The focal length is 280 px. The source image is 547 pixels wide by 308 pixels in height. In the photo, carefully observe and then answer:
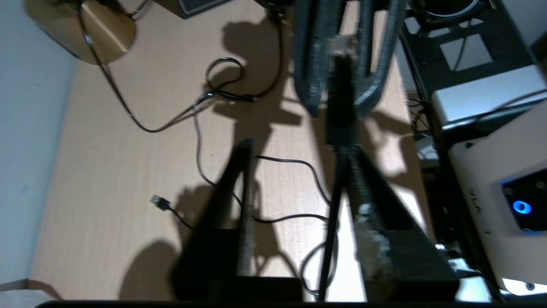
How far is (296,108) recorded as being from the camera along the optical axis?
446 mm

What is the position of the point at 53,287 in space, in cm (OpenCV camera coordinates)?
(-31.8, 18.8, 39.2)

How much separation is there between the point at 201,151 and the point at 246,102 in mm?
109

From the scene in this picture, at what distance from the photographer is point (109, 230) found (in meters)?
0.410

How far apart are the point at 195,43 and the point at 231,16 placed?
0.294 ft

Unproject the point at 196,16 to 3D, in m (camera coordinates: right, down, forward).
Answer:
(-0.148, -0.271, 0.525)

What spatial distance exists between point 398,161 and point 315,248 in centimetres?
16.7

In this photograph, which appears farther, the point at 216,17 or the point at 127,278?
the point at 216,17

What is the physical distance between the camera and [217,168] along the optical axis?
1.397 feet

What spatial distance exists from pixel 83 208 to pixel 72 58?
0.885 ft

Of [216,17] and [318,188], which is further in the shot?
[216,17]

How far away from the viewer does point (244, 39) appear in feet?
1.652

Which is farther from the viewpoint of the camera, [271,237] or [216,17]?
[216,17]

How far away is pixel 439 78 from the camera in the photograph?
0.423 meters

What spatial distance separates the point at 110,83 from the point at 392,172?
501 mm

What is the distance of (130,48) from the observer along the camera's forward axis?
0.523 meters

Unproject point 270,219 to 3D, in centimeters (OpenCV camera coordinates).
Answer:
(-0.4, 8.7, 38.9)

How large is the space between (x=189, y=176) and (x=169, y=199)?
0.044m

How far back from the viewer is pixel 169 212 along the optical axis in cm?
40.9

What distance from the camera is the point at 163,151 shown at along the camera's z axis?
1.464ft

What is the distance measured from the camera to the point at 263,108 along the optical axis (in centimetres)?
45.0
